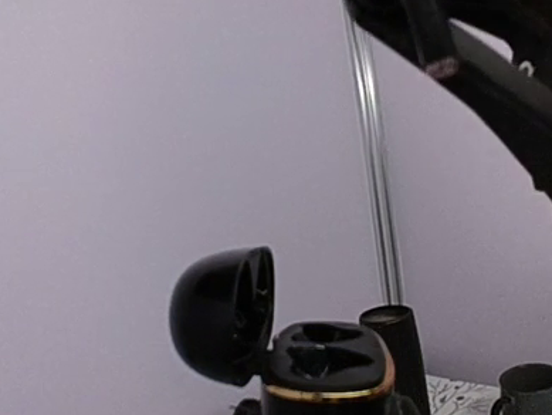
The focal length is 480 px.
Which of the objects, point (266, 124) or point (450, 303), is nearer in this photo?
point (266, 124)

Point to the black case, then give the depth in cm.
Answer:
(325, 408), 6.7 cm

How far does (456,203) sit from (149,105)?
538 mm

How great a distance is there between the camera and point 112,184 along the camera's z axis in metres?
0.637

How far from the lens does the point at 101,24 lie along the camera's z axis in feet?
2.054

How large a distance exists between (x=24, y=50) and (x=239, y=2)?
1.217 ft

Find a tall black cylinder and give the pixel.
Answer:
[392, 333]

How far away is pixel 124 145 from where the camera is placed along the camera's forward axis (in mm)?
649

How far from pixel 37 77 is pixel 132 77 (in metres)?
0.140

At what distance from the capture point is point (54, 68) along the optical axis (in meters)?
0.587

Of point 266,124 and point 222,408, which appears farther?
point 266,124

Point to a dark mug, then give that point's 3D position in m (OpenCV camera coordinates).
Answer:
(530, 401), at (0.323, 0.260, 0.537)

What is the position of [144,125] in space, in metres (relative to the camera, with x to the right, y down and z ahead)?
(-0.189, -0.114, 0.668)

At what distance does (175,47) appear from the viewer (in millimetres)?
698

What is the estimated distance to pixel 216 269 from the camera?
0.075m

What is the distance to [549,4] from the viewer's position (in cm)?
6.1

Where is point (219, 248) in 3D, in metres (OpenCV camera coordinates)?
(-0.087, 0.062, 0.736)

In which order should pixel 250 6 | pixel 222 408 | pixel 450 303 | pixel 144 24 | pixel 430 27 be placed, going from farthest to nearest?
1. pixel 450 303
2. pixel 250 6
3. pixel 222 408
4. pixel 144 24
5. pixel 430 27

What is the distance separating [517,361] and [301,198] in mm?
482

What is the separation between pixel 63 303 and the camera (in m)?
0.587
